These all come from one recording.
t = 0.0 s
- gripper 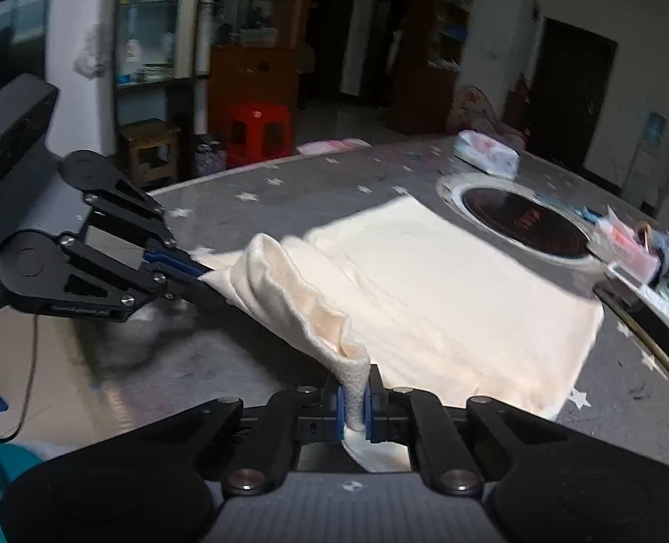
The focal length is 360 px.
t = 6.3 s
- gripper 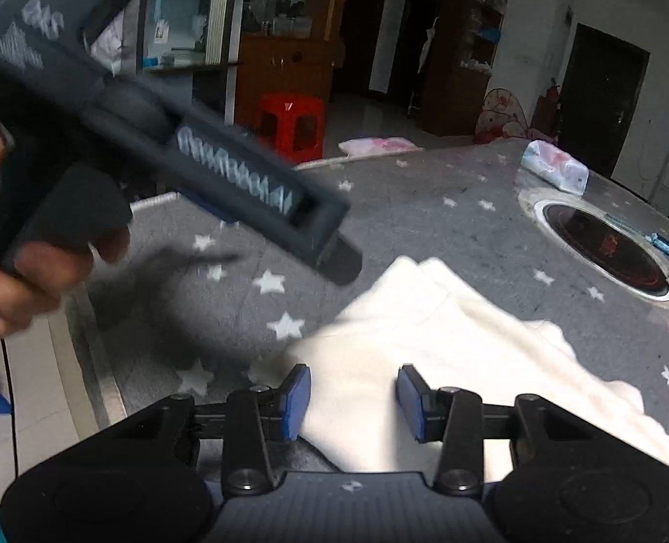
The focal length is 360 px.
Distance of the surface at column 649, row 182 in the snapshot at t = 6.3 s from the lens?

I'd say 3.14 metres.

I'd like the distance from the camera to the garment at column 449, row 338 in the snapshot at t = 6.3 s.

Roughly 0.20 metres.

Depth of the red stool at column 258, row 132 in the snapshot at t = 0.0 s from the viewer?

It's roughly 1.89 metres from the lens.

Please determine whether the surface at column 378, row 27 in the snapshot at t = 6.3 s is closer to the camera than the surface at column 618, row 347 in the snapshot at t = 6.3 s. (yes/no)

no

